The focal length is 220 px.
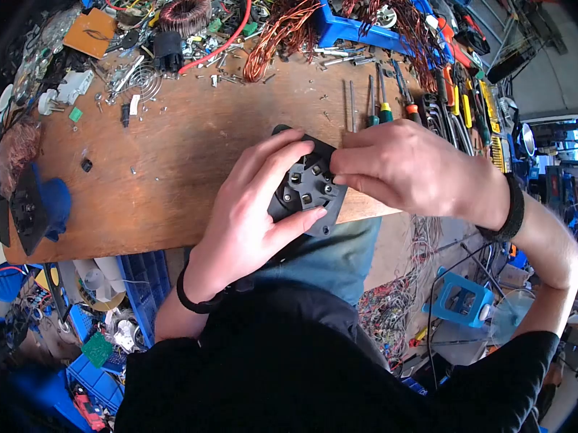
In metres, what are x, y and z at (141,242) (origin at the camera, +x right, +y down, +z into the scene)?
(-0.220, 0.039, 0.275)

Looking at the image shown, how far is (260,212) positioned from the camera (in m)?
0.203

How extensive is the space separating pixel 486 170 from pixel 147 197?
0.410 metres

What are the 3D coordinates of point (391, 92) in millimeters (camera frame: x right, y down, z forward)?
(204, -250, 359)

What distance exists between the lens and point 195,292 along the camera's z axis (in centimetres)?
23.1

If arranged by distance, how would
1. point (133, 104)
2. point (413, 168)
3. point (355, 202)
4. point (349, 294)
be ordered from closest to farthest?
1. point (413, 168)
2. point (133, 104)
3. point (355, 202)
4. point (349, 294)

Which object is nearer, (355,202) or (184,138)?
(184,138)

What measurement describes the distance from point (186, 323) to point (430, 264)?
1.518 metres

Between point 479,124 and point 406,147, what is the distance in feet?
1.850

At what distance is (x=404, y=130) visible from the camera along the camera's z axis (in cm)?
16.6

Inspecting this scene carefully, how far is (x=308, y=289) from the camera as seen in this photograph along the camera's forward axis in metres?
0.457

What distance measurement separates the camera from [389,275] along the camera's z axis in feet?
3.981

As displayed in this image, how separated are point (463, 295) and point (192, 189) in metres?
2.038

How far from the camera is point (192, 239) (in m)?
0.298

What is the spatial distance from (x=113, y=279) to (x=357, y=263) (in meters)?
0.774

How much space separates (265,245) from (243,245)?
0.023 metres

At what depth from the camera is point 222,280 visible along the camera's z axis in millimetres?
223

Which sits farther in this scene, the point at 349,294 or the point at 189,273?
the point at 349,294

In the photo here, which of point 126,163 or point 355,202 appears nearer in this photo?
point 126,163

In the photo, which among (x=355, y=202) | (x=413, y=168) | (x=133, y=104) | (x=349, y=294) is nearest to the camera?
(x=413, y=168)

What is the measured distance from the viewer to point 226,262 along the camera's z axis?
21.2cm

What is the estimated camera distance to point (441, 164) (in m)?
0.152

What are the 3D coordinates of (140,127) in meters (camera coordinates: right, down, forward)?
(-0.221, -0.131, 0.253)
